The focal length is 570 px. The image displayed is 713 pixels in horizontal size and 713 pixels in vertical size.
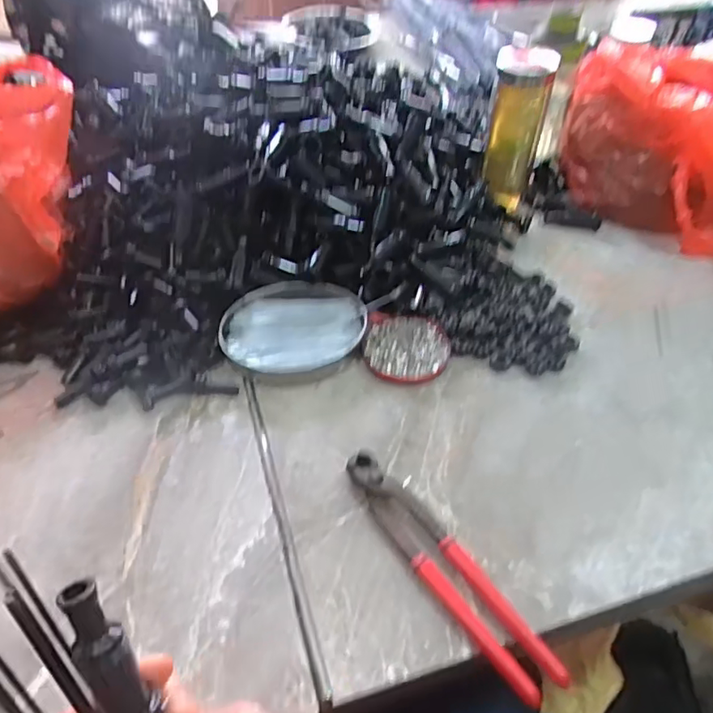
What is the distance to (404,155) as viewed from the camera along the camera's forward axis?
64.2 cm

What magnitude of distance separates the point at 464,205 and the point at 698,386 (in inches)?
12.02

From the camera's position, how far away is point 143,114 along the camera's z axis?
0.634 metres

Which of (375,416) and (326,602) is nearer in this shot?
(326,602)

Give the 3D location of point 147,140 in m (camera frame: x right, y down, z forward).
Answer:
(-0.228, -0.235, 0.621)

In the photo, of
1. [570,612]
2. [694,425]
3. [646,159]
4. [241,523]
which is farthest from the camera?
[646,159]

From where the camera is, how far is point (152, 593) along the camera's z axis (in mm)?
388

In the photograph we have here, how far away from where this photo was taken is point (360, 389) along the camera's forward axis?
51.4 centimetres

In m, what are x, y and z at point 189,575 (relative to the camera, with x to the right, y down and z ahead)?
(-0.116, 0.153, 0.397)

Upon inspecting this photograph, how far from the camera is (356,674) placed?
0.359m

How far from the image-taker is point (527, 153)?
0.660 meters

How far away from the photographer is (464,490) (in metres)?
0.449

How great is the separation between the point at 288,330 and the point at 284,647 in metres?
0.274

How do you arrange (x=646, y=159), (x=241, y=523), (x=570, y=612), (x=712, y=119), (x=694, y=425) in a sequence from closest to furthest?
(x=570, y=612), (x=241, y=523), (x=694, y=425), (x=712, y=119), (x=646, y=159)

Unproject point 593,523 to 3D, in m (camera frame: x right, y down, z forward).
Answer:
(0.181, 0.127, 0.436)

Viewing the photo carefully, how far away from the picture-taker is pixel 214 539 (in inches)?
16.37

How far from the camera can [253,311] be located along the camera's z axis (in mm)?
548

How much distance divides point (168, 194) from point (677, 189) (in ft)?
1.819

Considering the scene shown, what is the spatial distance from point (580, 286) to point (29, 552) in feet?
1.843

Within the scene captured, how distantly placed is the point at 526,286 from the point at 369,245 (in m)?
0.172

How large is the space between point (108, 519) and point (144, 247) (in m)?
0.270

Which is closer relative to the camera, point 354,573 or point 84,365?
point 354,573
